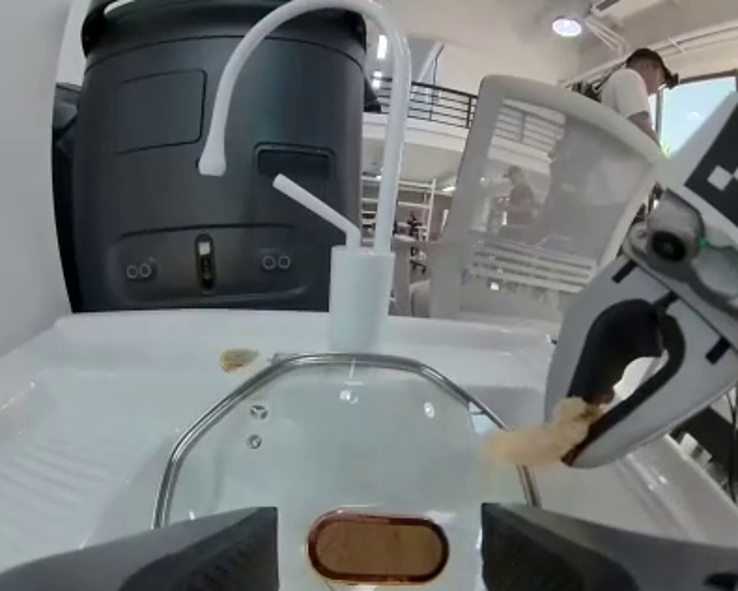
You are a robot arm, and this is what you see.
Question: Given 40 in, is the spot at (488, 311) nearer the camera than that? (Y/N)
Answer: Y

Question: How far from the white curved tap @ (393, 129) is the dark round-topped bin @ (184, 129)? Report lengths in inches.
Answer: 14.7 in

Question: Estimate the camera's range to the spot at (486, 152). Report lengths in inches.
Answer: 19.7 in

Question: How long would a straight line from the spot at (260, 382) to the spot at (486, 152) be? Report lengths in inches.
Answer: 21.3 in

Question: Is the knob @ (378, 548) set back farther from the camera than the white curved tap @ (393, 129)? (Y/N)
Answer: N

